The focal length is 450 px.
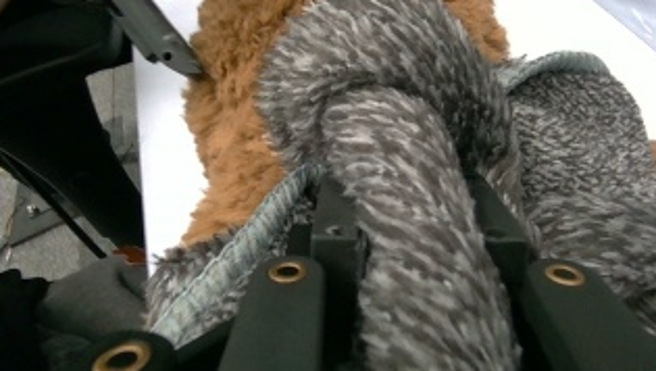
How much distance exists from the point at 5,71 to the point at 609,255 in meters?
0.421

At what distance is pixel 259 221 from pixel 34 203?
1.546 metres

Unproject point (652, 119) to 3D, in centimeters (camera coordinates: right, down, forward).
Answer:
(15.9, -3.2, 21.0)

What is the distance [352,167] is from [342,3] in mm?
36

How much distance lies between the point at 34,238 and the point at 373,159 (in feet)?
4.915

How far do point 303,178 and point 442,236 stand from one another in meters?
0.042

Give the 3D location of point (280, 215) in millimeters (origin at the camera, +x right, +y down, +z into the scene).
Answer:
(-10, 6, 99)

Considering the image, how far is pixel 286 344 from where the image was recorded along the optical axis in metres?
0.057

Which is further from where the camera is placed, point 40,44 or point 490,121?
point 40,44

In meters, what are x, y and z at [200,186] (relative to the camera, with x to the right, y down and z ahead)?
(-0.076, 0.000, 0.279)

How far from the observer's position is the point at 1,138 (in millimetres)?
417

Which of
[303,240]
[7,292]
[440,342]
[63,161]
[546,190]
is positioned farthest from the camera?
[63,161]

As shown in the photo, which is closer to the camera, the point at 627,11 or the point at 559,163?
the point at 559,163

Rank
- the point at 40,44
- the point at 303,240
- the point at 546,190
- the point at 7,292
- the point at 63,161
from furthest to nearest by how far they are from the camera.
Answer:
the point at 63,161 → the point at 40,44 → the point at 7,292 → the point at 546,190 → the point at 303,240

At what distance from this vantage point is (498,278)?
0.235 feet

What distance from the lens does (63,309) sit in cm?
35.7

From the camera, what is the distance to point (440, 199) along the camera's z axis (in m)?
0.075

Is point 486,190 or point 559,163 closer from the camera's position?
point 486,190

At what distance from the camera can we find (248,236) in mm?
97

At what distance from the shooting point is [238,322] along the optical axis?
2.41 inches

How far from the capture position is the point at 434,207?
0.073 m

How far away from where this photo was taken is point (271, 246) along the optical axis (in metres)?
0.096

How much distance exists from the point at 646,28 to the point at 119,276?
0.400m
